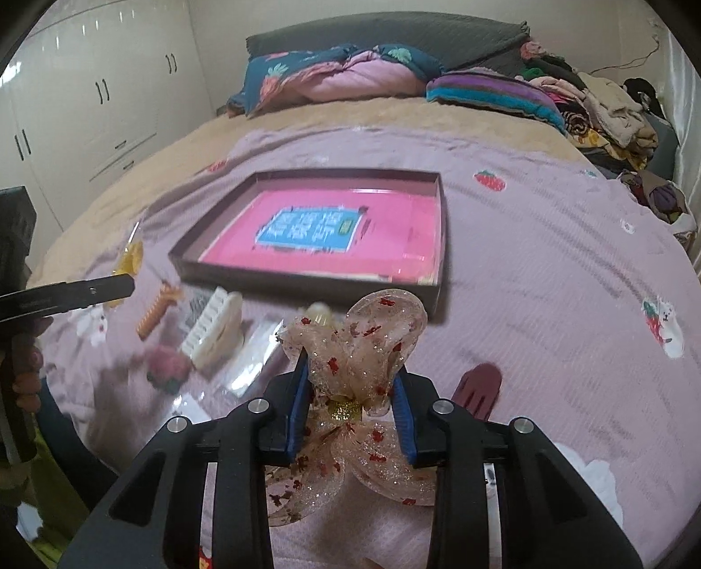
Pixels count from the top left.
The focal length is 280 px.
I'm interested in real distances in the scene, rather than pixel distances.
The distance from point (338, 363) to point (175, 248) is 29 centimeters.
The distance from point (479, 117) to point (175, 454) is 107 centimeters.
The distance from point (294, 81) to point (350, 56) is 33 centimeters.
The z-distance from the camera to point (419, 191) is 37 centimeters.
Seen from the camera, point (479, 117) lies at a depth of 75 centimeters.
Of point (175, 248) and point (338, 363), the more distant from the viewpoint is point (175, 248).
